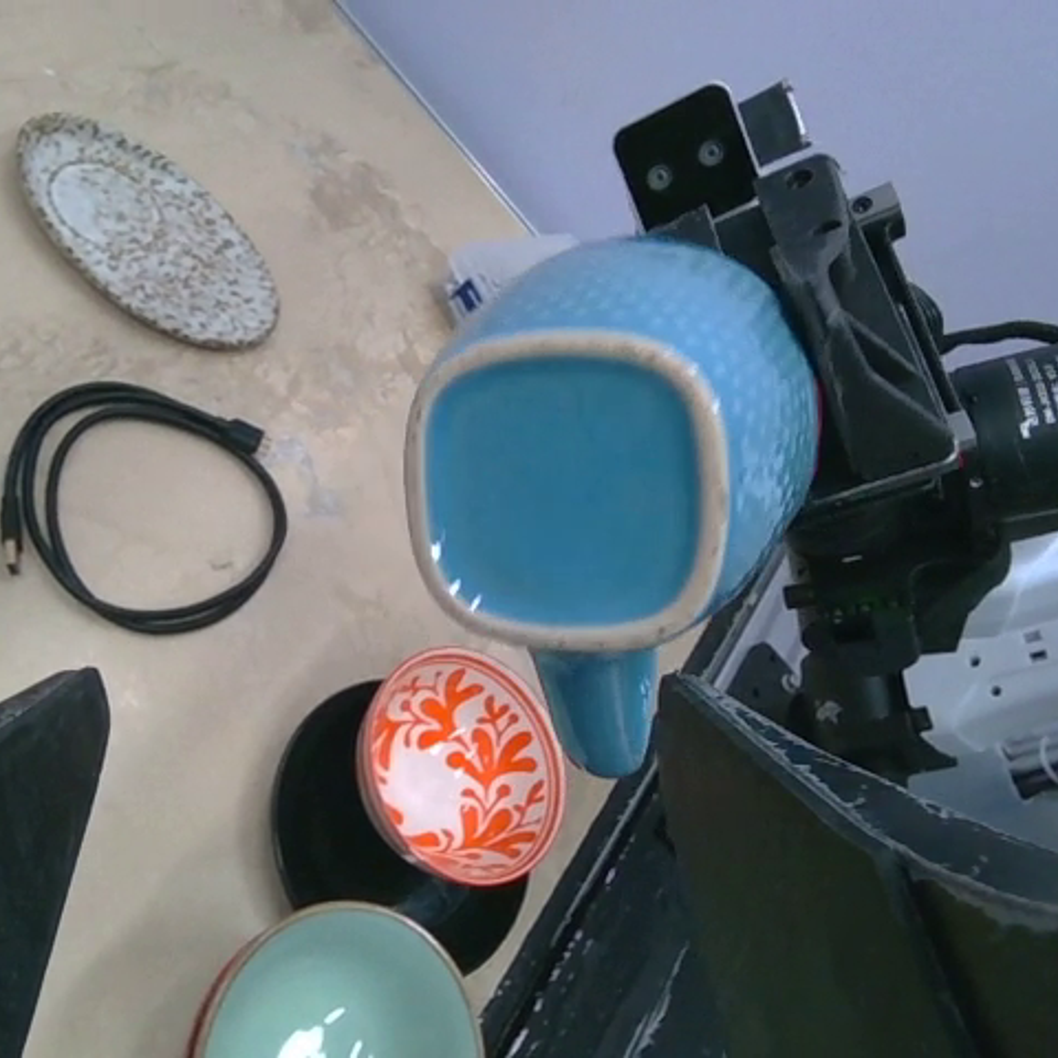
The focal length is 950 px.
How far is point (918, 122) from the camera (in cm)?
65.3
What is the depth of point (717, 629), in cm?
70.0
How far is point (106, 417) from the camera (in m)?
0.499
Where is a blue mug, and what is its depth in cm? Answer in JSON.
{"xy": [616, 408], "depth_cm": 14.1}
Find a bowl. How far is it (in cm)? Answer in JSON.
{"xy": [344, 986], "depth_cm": 39.1}
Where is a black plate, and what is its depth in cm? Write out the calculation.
Pixel: (338, 860)
Endpoints: (291, 737), (468, 971)
Span in the image = √((468 − 291)² + (971 − 737)²) = 293 px
Actual span ≈ 14.4 cm
Depth = focal length × actual span ÷ span in the image = 950 × 14.4 ÷ 293 = 46.7 cm
